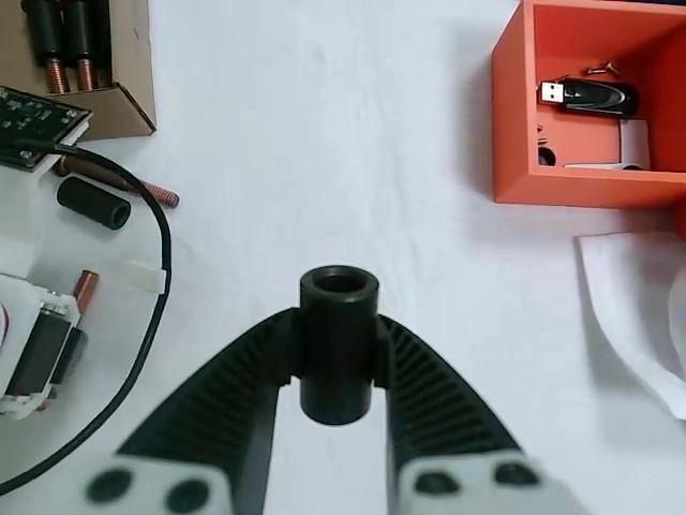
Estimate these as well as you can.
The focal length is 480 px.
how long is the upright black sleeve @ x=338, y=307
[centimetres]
4.6 centimetres
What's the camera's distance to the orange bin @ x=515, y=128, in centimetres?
26.5 centimetres
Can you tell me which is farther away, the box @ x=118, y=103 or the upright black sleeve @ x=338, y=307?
the box
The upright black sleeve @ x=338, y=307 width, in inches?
0.8 inches
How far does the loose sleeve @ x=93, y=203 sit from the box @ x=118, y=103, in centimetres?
5.6 centimetres
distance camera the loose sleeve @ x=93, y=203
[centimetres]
26.6 centimetres
